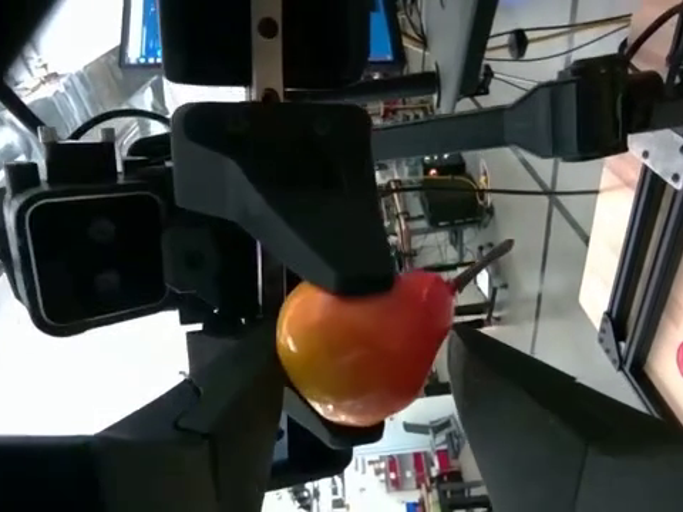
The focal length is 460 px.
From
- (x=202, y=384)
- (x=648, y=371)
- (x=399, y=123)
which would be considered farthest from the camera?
(x=648, y=371)

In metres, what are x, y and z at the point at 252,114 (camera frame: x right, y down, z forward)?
(-0.025, -0.040, 0.128)

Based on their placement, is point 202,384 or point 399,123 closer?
point 202,384

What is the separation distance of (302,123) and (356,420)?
0.084m

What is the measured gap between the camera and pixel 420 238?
16.249 feet

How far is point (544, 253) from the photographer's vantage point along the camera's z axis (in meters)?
3.249

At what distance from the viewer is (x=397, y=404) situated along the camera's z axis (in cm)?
8.3

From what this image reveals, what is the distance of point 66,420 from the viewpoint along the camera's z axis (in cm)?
266.1

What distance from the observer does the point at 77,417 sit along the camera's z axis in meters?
2.722

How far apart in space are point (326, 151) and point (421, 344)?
7.2 centimetres

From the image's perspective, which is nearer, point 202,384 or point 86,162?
point 202,384

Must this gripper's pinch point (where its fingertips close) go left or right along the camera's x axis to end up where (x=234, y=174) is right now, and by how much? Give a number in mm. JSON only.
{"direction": "left", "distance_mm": 34}

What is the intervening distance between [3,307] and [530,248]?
11.595ft

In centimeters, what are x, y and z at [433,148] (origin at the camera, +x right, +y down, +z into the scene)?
(9.5, -11.1, 48.2)

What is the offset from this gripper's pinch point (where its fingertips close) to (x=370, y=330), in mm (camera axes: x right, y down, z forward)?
(-1, -7, -32)

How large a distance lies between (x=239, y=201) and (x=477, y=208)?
15.215 ft

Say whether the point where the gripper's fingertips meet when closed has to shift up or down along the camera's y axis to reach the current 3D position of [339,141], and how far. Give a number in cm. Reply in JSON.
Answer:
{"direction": "up", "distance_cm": 5.3}

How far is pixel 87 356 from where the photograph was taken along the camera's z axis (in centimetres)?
294.0

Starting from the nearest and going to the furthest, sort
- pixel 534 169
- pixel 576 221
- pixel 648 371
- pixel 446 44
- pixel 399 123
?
pixel 399 123, pixel 648 371, pixel 446 44, pixel 576 221, pixel 534 169

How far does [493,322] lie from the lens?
467.3 cm

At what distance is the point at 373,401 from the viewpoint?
8.1 centimetres

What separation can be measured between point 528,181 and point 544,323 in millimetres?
1052

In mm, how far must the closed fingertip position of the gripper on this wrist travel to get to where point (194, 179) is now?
65

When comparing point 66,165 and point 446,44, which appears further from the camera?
point 446,44

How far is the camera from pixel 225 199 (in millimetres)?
122

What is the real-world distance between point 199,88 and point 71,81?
139.91 inches

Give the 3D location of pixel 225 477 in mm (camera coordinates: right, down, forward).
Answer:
(-16, 30, 62)
